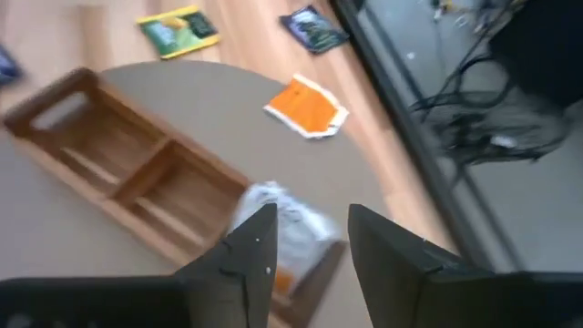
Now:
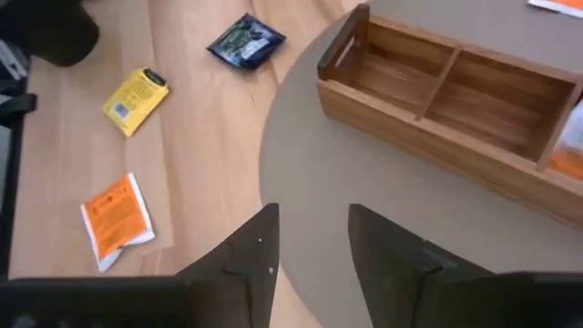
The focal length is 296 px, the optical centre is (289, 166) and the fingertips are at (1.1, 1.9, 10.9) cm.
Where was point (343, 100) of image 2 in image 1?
[39, 163]
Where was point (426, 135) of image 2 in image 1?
[111, 216]
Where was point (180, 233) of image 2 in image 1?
out of view
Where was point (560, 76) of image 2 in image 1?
[239, 178]
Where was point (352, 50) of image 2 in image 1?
[78, 110]
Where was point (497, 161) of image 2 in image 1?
[162, 252]
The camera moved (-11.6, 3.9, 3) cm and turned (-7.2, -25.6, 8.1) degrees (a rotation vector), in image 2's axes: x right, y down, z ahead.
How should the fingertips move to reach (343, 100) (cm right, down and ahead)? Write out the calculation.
In image 1: (39, 163)
Lens distortion: small
Corrected for the turn = (39, 163) rotated by (7.2, 25.6, -8.1) degrees = (211, 150)
Shift in x = 211 - 343 = -132 px
Pixels from centre = 211 - 289 = -78 px
Depth = (focal length * move right - pixels from centre * move ahead) / shift = (296 * (-11.6) - (-78) * 3) / (-132) = (-3433.6 - (-234)) / (-132) = -3199.6 / (-132) = 24.2 cm
Right of the camera = (x - centre x) * depth / focal length = (343 - 289) * 24.2 / 296 = 4.4 cm
Down from the camera = (y - centre y) * depth / focal length = (100 - 166) * 24.2 / 296 = -5.4 cm
From the fingertips = (right, down, depth) - fingertips = (4.4, -5.4, 24.2) - (1.1, 1.9, 10.9) = (3.3, -7.3, 13.3) cm
If I closed now, would that point be between the fingertips? no
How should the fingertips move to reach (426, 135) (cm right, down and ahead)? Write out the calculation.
In image 1: (111, 216)
Lens distortion: small
Corrected for the turn = (111, 216) rotated by (7.2, 25.6, -8.1) degrees = (267, 186)
Shift in x = 267 - 426 = -159 px
Pixels from centre = 267 - 289 = -22 px
Depth = (focal length * move right - pixels from centre * move ahead) / shift = (296 * (-11.6) - (-22) * 3) / (-159) = (-3433.6 - (-66)) / (-159) = -3367.6 / (-159) = 21.2 cm
Right of the camera = (x - centre x) * depth / focal length = (426 - 289) * 21.2 / 296 = 9.8 cm
Down from the camera = (y - centre y) * depth / focal length = (135 - 166) * 21.2 / 296 = -2.2 cm
From the fingertips = (right, down, depth) - fingertips = (9.8, -2.2, 21.2) - (1.1, 1.9, 10.9) = (8.7, -4.1, 10.3) cm
If I closed now, would that point be between the fingertips? no
